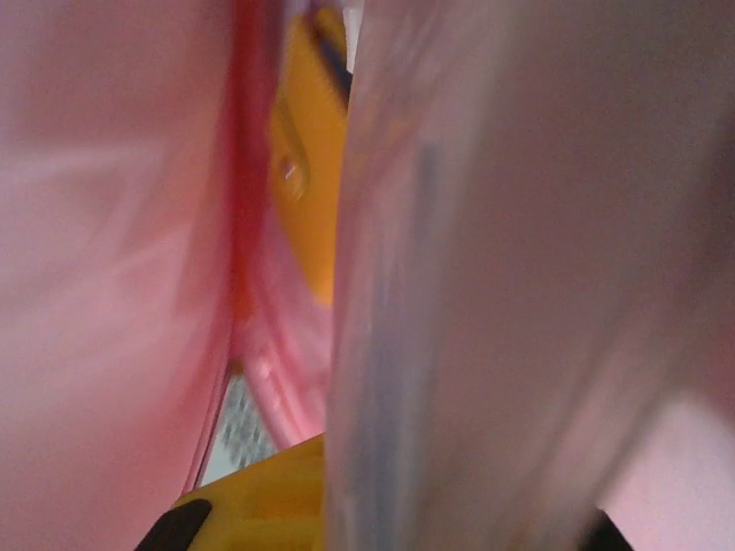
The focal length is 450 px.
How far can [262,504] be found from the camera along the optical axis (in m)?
0.065

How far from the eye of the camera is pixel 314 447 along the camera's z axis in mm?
79

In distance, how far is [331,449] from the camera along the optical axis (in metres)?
0.079

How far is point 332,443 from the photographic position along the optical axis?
0.081m
